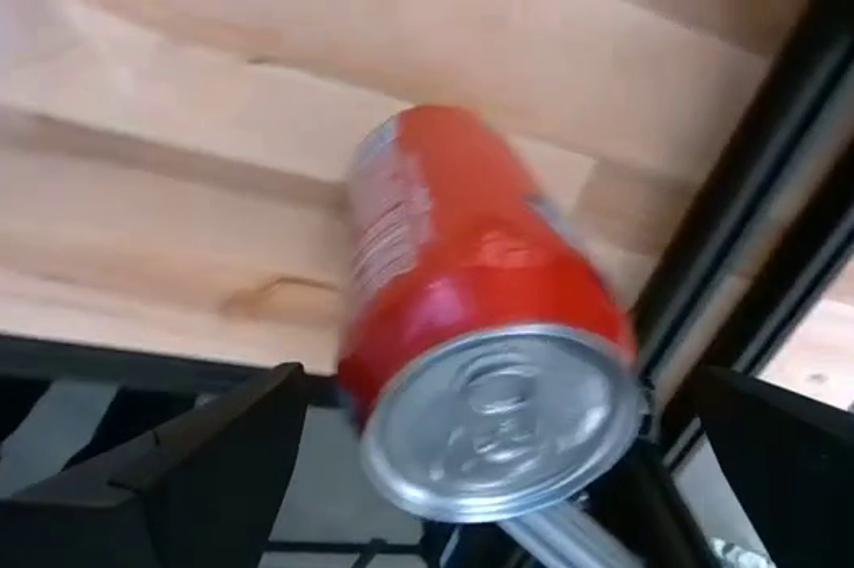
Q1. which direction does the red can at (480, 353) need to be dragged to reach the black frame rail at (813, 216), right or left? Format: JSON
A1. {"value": "right"}

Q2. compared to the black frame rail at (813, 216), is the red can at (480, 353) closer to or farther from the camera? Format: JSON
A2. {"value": "closer"}

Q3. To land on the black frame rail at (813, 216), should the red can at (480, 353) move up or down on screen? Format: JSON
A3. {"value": "up"}

